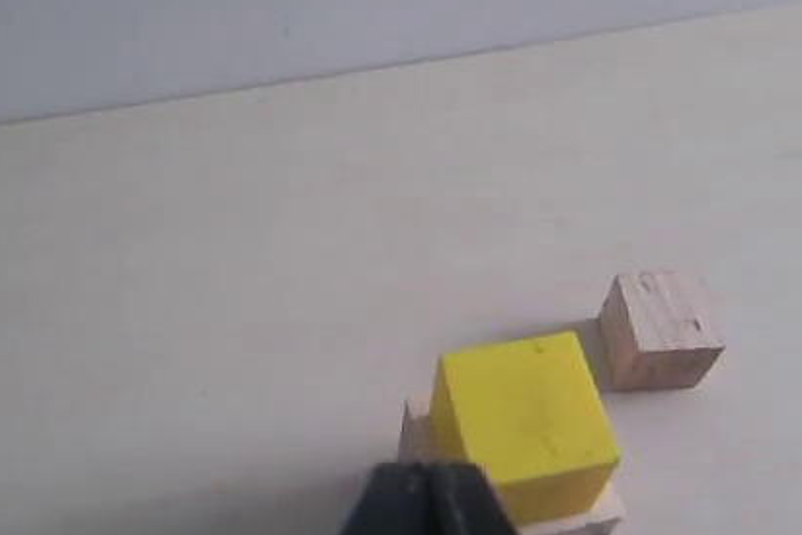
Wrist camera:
(1) Which way does the pale wood cube near (660, 336) travel if it's shoved inward, toward the photo's middle, right or left?
Solution: Left.
(2) With the camera looking straight north, which compass direction, east or west, leads from the pale wood cube near (660, 336) toward the yellow cube near (518, 411)?
Solution: West.
